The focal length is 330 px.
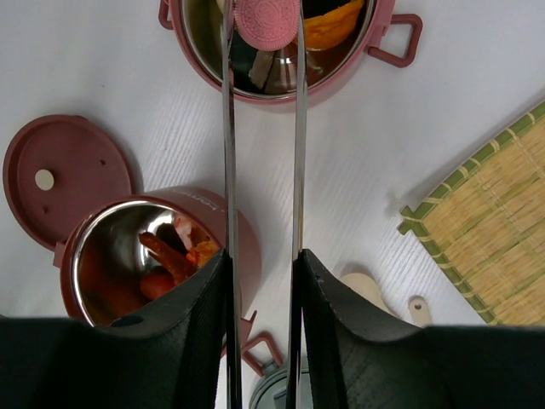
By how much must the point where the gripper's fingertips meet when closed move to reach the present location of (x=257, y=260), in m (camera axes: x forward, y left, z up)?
(0.153, 0.010, -0.028)

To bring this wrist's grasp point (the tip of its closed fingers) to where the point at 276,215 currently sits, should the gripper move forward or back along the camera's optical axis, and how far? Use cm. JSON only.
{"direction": "forward", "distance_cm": 16.2}

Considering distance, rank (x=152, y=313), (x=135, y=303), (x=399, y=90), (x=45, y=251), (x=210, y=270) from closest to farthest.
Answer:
1. (x=152, y=313)
2. (x=210, y=270)
3. (x=399, y=90)
4. (x=135, y=303)
5. (x=45, y=251)

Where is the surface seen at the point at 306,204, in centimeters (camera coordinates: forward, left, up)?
(30.4, -3.1, 0.3)

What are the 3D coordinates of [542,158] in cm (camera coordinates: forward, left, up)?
(25.6, -21.0, 3.8)

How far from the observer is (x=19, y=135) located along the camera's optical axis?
0.328 meters

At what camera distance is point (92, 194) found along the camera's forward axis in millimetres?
340

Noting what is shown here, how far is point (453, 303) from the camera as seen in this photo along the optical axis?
29.6 cm

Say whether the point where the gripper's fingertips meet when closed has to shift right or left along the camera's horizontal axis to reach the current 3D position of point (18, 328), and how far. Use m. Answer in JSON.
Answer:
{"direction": "left", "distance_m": 0.022}

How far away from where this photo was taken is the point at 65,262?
25.3 centimetres

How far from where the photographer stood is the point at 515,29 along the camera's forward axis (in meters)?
0.250

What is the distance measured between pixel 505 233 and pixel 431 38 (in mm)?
168

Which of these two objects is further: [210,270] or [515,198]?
[515,198]

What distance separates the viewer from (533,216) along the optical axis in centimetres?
26.6

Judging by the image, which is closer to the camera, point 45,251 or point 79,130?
point 79,130

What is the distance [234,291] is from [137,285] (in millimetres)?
227

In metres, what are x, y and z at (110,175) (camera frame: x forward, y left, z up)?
(0.332, 0.162, 0.031)

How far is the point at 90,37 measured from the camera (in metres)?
0.313

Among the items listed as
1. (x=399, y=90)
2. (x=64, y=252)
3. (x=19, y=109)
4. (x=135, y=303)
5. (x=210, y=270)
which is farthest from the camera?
(x=19, y=109)

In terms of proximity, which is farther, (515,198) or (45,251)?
(45,251)

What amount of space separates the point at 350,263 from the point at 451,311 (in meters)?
0.099

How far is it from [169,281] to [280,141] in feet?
0.542

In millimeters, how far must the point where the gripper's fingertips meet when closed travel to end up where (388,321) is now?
81

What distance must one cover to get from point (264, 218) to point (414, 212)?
0.130 meters

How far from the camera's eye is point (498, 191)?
26.6cm

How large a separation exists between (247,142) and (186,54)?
0.305 feet

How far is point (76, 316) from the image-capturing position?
26.2 centimetres
